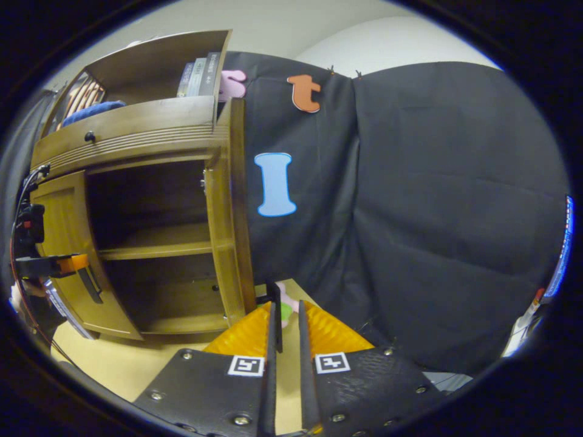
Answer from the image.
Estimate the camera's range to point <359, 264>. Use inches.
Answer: 39.9
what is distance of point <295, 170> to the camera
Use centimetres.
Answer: 83.4
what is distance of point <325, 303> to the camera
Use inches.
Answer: 42.2
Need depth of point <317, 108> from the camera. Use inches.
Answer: 32.2
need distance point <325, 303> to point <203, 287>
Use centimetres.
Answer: 74.5
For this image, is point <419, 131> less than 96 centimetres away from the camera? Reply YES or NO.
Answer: YES
